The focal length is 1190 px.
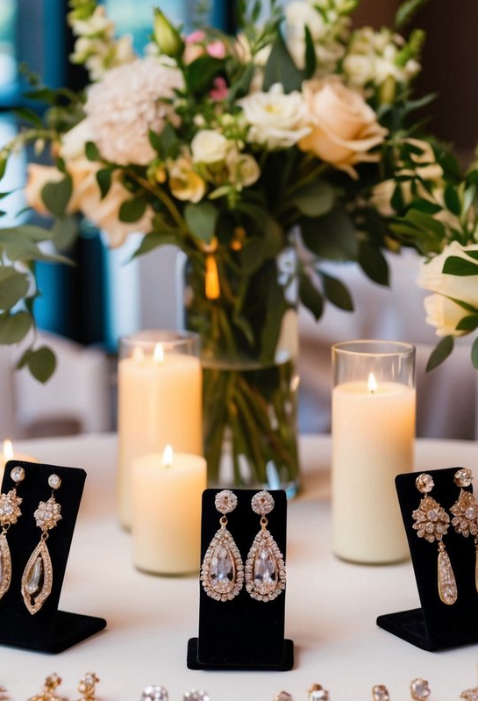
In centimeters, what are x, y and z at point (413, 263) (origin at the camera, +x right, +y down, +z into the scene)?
(43, -22, 297)

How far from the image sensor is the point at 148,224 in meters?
1.49

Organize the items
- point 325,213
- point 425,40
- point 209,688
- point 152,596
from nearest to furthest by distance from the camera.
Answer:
point 209,688, point 152,596, point 325,213, point 425,40

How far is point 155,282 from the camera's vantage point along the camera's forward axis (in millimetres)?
3829

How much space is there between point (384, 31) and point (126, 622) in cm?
82

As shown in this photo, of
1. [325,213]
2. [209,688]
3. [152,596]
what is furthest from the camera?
[325,213]

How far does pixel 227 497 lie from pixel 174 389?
0.37m

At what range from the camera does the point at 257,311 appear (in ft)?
4.79

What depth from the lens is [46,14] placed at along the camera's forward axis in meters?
4.23

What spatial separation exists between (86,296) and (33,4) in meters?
1.09

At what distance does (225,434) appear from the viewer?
1485mm

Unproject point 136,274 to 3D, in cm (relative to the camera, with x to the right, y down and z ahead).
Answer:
(-35, -26, 406)

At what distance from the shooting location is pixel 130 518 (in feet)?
4.57

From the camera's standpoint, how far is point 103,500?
1.53 meters

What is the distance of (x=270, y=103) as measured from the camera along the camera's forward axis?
1341mm

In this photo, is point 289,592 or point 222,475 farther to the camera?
point 222,475

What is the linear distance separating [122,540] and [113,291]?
331 centimetres

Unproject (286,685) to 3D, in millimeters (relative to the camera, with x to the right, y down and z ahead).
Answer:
(39, 277, 987)

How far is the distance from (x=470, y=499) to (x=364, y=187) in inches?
21.1

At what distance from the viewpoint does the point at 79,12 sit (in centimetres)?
152

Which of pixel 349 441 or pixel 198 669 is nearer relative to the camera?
pixel 198 669

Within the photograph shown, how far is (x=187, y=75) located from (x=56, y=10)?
3.05 meters

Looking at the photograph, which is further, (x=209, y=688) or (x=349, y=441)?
(x=349, y=441)
